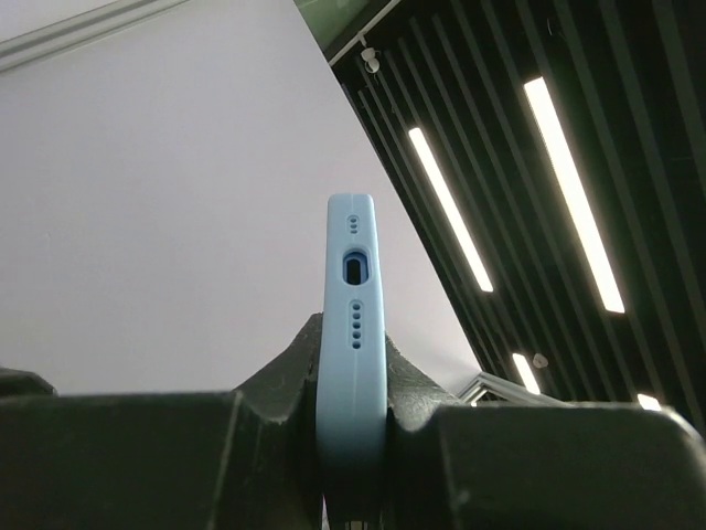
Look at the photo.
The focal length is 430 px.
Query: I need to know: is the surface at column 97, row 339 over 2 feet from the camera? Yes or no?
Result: yes
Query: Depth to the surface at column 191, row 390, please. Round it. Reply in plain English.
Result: The estimated depth of the surface at column 191, row 390 from the camera is 3 feet.
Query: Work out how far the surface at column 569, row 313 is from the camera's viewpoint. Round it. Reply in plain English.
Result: The surface at column 569, row 313 has a depth from the camera of 8 feet.
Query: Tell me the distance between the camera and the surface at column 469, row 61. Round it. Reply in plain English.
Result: Looking through the camera, the surface at column 469, row 61 is about 7 feet away.
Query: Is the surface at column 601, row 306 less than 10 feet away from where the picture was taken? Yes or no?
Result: yes
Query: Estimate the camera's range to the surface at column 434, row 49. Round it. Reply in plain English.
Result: As far as I can tell, the surface at column 434, row 49 is 7 feet from the camera.
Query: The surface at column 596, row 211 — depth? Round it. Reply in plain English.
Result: From the lens, the surface at column 596, row 211 is about 6 feet away.
